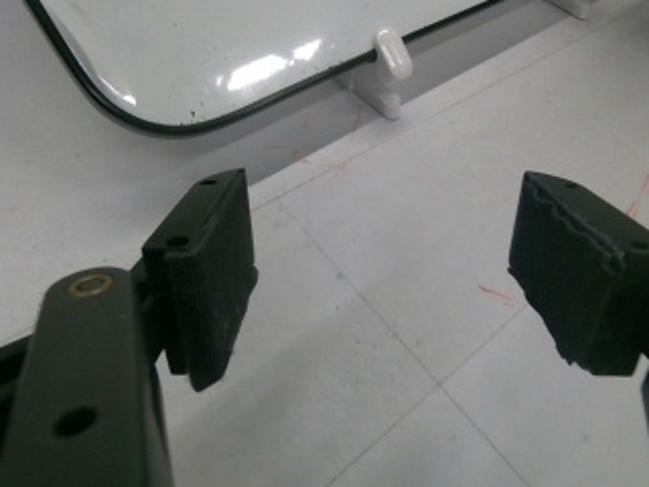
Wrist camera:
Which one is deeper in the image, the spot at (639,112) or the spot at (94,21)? spot at (639,112)
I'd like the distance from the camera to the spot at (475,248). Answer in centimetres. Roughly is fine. 17
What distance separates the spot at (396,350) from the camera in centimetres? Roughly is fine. 14
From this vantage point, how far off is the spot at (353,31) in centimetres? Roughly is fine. 18
